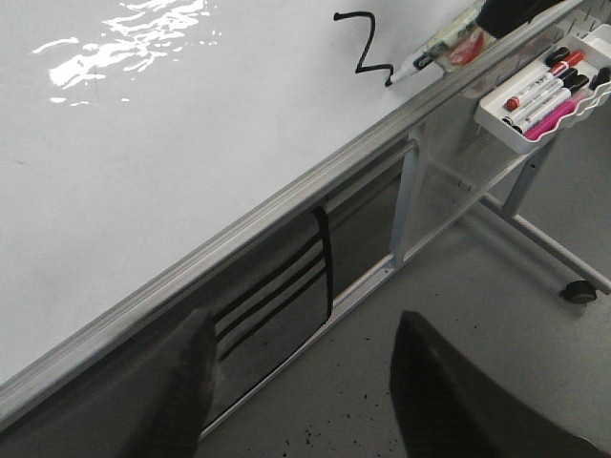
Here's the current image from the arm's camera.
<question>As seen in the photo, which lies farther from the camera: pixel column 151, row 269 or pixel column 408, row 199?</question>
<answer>Farther: pixel column 408, row 199</answer>
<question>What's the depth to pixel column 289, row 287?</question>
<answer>Depth: 0.514 m.</answer>
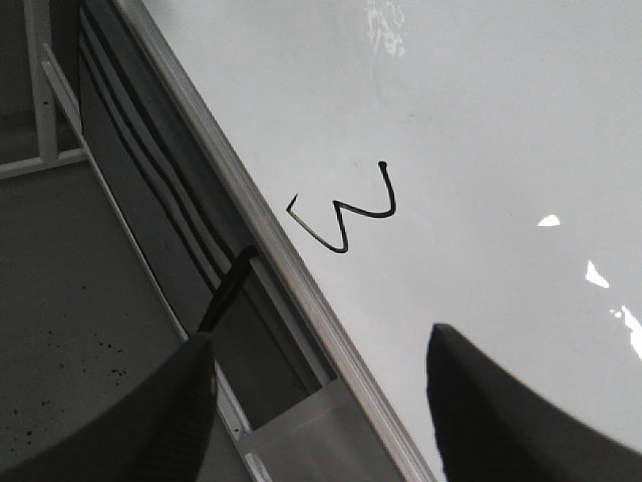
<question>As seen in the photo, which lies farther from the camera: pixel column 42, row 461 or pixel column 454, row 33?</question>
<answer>Farther: pixel column 454, row 33</answer>
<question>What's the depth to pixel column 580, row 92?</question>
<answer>Depth: 0.274 m.</answer>
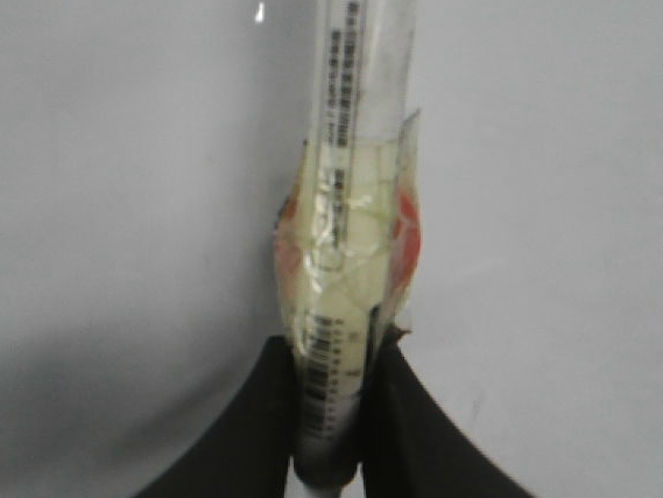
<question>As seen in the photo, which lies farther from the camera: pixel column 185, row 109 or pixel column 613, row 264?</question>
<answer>Farther: pixel column 613, row 264</answer>
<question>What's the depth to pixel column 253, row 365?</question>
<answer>Depth: 0.153 m.</answer>
